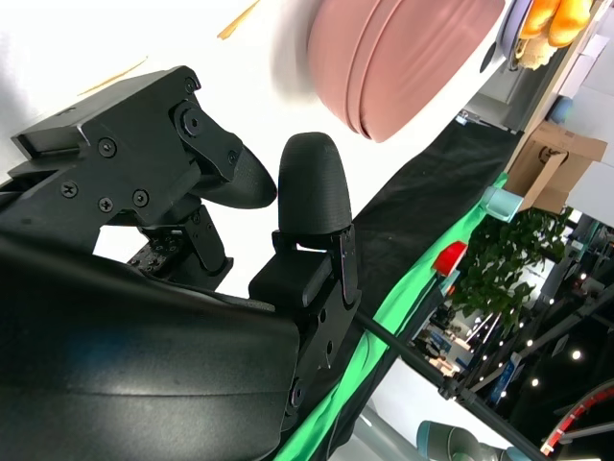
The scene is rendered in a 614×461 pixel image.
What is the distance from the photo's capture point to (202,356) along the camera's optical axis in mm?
69

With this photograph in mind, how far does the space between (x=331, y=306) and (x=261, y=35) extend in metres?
0.191

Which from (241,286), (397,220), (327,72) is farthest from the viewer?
(397,220)

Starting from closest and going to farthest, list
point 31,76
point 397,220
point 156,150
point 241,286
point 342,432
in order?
1. point 156,150
2. point 31,76
3. point 241,286
4. point 397,220
5. point 342,432

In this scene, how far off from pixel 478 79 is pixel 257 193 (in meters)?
0.738

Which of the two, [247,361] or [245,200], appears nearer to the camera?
[247,361]

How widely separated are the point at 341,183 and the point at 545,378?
18.931 feet

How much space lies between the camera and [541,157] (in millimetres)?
1735

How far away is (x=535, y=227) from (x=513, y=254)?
0.310 m

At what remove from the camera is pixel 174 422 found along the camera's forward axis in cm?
6.5

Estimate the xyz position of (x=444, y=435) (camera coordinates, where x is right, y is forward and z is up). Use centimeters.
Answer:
(49.7, 138.2, -74.8)

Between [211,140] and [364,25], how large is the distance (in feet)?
0.558

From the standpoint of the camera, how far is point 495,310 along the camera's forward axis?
344.4 cm

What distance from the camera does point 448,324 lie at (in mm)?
4508

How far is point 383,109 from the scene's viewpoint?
26.0 cm

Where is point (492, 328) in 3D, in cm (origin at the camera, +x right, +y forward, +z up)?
(222.5, 457.2, -117.0)

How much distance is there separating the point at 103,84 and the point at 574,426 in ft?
18.533

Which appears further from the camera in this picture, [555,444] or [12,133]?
[555,444]

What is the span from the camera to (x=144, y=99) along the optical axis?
78 millimetres

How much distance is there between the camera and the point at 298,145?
0.128 m

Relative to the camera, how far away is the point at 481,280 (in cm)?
346.8

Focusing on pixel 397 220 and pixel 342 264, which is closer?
pixel 342 264

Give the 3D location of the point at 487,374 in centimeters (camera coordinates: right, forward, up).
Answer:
(235.3, 495.7, -186.7)
